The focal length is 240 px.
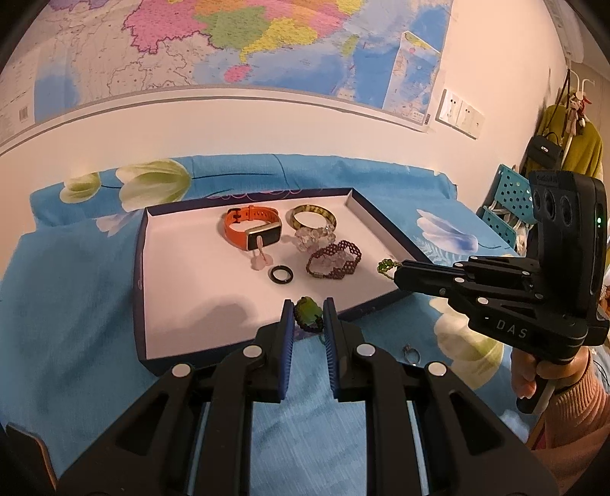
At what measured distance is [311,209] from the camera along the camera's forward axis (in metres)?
0.332

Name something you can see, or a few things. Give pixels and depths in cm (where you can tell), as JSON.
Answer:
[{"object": "turquoise perforated chair", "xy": [511, 194]}, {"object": "maroon beaded bracelet", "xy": [334, 260]}, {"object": "green bead charm", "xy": [385, 264], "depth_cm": 17.4}, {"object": "orange watch", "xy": [250, 228]}, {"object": "green bangle", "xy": [313, 218]}, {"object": "black ring", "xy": [281, 275]}]

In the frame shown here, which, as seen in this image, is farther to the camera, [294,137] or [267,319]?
[294,137]

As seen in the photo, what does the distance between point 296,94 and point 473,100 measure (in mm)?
534

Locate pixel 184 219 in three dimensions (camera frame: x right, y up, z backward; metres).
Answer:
(-0.147, 0.032, -0.253)

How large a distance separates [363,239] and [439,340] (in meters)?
0.163

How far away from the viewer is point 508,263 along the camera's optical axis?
142 mm

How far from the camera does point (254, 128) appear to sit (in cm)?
33.1

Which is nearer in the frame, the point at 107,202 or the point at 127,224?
the point at 127,224

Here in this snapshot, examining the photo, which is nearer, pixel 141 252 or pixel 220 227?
pixel 141 252

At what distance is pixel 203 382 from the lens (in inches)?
2.62

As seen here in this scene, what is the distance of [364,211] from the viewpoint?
34.0 cm

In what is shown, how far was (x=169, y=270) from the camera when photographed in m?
0.201

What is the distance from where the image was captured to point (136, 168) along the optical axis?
0.269m

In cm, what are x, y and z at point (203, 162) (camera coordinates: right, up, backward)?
(-15.7, 12.6, -31.4)

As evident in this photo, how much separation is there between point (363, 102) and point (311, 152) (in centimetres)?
13.9

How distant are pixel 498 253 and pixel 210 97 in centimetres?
59.7

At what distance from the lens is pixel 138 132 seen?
9.81 inches
